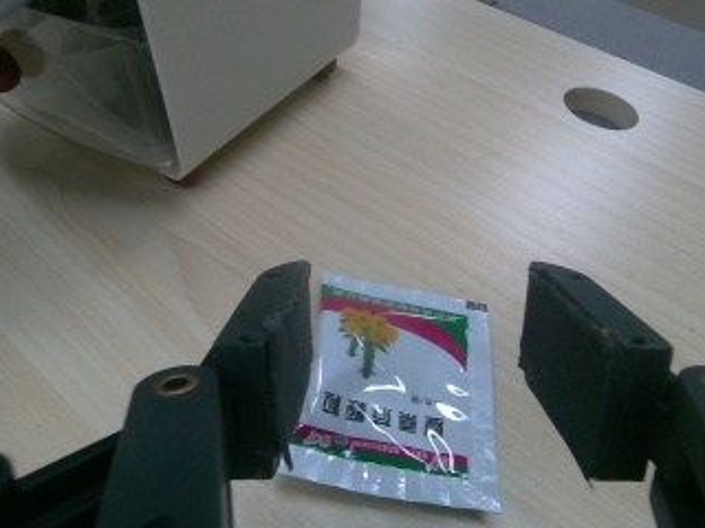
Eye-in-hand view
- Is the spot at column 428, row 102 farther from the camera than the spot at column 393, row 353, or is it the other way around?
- the spot at column 428, row 102
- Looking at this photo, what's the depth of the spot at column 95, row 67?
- 0.173 metres
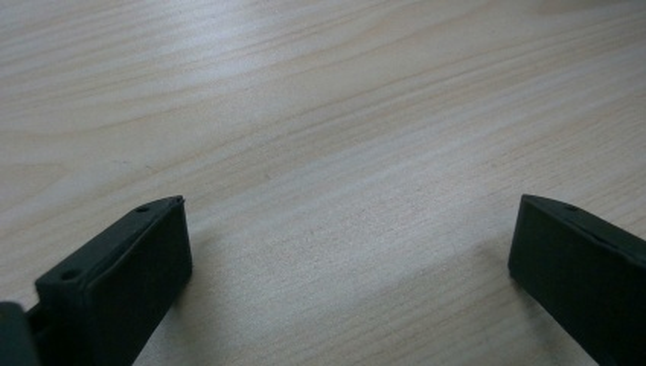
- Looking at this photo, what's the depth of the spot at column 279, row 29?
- 0.146 metres
